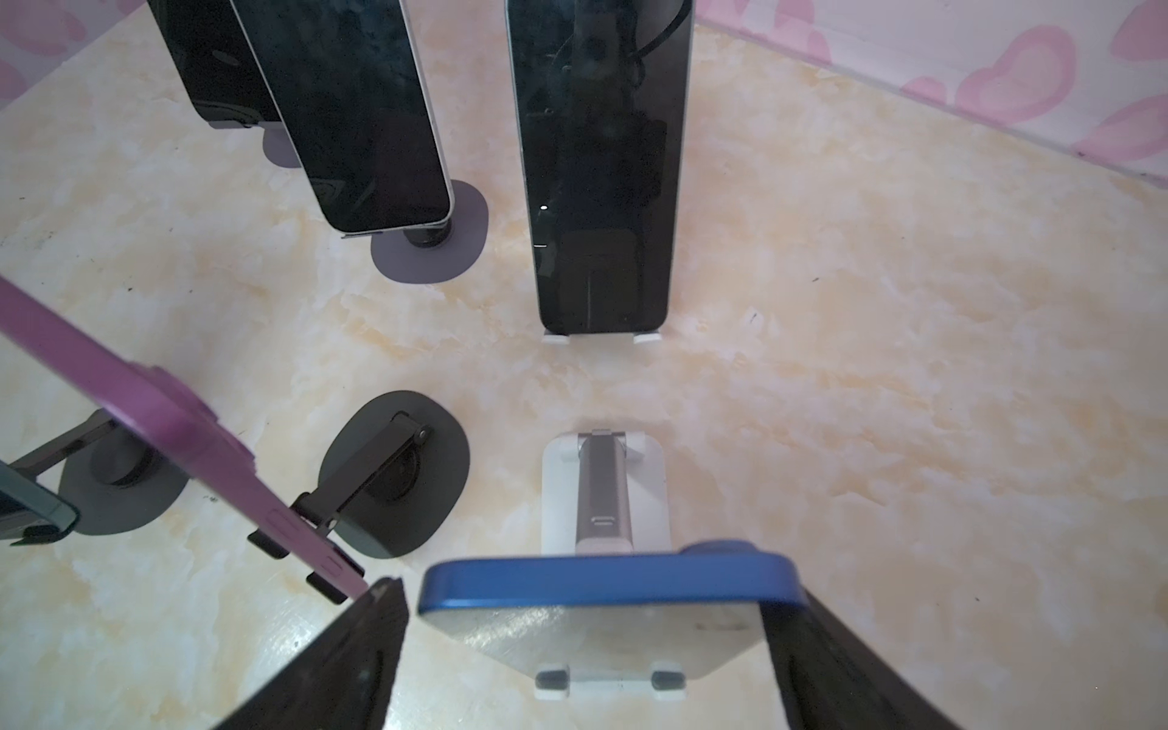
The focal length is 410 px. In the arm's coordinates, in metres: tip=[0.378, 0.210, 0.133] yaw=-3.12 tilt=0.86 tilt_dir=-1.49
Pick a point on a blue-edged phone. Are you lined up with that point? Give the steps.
Blue-edged phone: at (607, 584)
Where the gripper would land if lowered straight down: (582, 600)
Offset right in the image ≈ 0.006 m
Offset up in the image ≈ 0.005 m
Image right, in the arm's axes = (cos(yaw), sin(yaw)) = (cos(-3.12), sin(-3.12)) = (-1.000, -0.022)
Image up, in the arm's axes = (-sin(yaw), cos(yaw)) = (0.022, -1.000)
Move = offset right × image right + offset up × image up = 0.006 × (-1.000, -0.022) + 0.005 × (0.022, -1.000) = (-0.006, -0.005) m
Goal = tip + move = (0.378, 0.210) + (-0.006, -0.005) = (0.372, 0.205) m
Distance to move = √((-0.006)² + (-0.005)²) = 0.008 m
Lined up (within 0.02 m)? 0.008 < 0.02, so yes
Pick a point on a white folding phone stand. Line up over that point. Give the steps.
White folding phone stand: at (604, 487)
Where the gripper would land if lowered straight down: (582, 600)
Offset right in the image ≈ 0.006 m
Offset up in the image ≈ 0.034 m
Image right, in the arm's axes = (cos(yaw), sin(yaw)) = (cos(-3.12), sin(-3.12)) = (-1.000, -0.022)
Image up, in the arm's axes = (-sin(yaw), cos(yaw)) = (0.022, -1.000)
Move = offset right × image right + offset up × image up = 0.006 × (-1.000, -0.022) + 0.034 × (0.022, -1.000) = (-0.005, -0.034) m
Goal = tip + move = (0.378, 0.210) + (-0.005, -0.034) = (0.373, 0.176) m
Distance to move = √((-0.005)² + (-0.034)²) = 0.034 m
Lined up already (within 0.02 m)? 0.034 ≥ 0.02, so no
